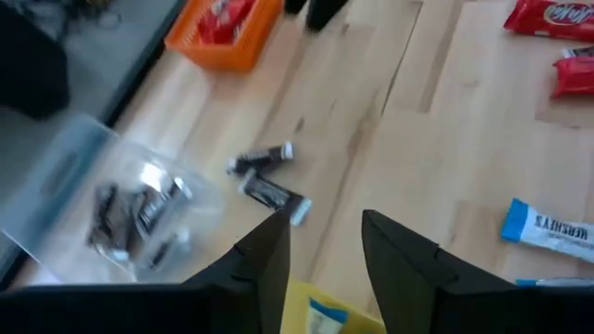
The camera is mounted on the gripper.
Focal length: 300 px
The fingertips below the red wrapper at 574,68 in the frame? Yes.
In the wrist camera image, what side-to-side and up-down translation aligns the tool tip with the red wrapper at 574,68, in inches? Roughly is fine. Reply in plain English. The planar move that aligns the end effector with the red wrapper at 574,68 is 9 inches right and 2 inches up.
